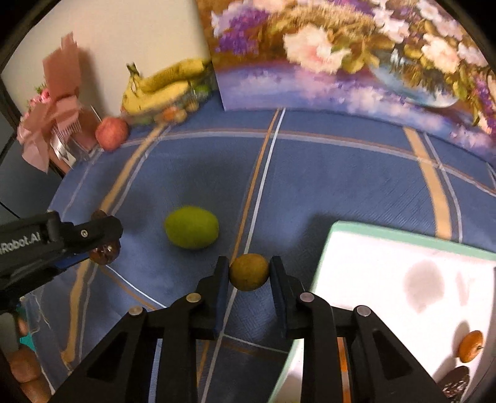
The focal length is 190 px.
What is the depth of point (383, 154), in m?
0.175
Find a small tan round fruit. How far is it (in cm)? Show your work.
Position in the image: (248, 270)
Edge pixels: (249, 253), (249, 291)
Apparent span = 291 - 253 = 38 px
True span ~ 2.3 cm
Depth = focal length * true span / apparent span = 190 * 2.3 / 38 = 11.5 cm
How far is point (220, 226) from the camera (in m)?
0.180
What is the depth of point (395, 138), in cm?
18.3
